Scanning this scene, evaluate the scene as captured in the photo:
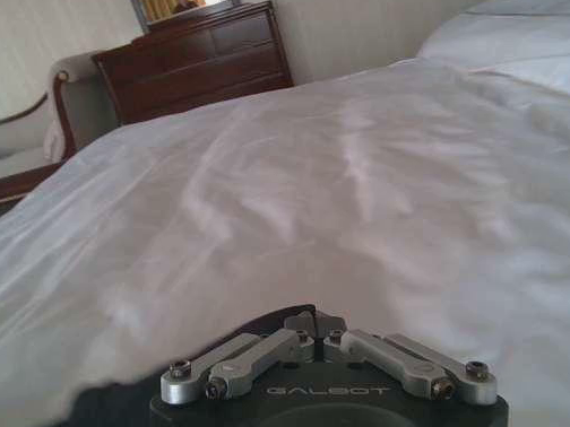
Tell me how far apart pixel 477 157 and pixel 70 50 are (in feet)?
10.653

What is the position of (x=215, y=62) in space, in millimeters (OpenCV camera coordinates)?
(-415, -901, 2664)

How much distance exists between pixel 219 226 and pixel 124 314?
0.167 metres

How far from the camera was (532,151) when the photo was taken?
0.520 metres

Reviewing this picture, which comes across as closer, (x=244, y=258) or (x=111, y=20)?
(x=244, y=258)

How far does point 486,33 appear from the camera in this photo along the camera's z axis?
921 millimetres

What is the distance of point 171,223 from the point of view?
623 mm

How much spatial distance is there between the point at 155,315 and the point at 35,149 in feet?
10.484

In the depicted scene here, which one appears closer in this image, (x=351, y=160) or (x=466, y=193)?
(x=466, y=193)

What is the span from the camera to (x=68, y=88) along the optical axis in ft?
8.404

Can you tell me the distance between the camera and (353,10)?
2920 mm

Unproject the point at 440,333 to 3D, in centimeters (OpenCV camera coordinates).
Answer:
(11.3, 8.8, 31.9)

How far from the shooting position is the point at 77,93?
2.640 m

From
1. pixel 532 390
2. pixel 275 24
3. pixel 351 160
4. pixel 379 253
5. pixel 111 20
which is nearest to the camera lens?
pixel 532 390

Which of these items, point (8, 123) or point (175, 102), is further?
point (8, 123)

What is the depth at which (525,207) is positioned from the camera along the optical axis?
0.403 meters

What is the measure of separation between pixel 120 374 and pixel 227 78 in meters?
2.526

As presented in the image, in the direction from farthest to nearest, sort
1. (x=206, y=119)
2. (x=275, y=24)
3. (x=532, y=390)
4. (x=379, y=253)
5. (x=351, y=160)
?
(x=275, y=24) > (x=206, y=119) > (x=351, y=160) > (x=379, y=253) > (x=532, y=390)

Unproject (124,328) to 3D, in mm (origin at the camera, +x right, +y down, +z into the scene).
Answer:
(-151, 109, 417)

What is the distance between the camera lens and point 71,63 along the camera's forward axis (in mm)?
2536

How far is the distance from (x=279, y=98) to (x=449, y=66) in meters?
0.421

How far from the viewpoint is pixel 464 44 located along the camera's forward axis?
1.015 m

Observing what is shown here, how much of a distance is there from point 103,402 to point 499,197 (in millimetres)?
392
